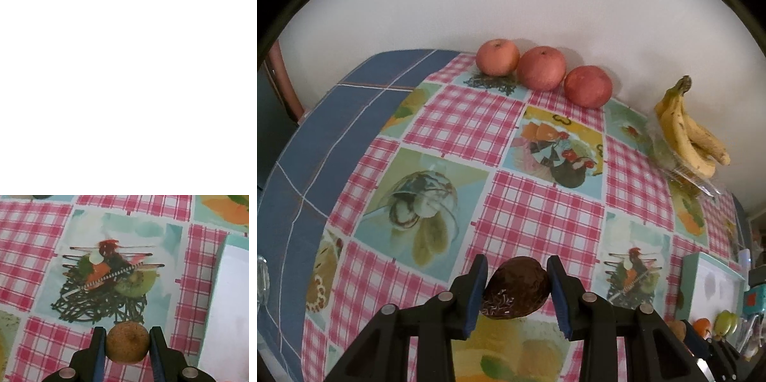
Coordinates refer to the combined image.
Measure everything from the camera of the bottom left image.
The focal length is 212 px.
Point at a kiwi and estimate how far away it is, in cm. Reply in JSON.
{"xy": [128, 343], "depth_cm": 10.9}
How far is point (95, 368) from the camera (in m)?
0.084
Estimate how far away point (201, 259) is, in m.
0.187
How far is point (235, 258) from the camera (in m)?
0.180
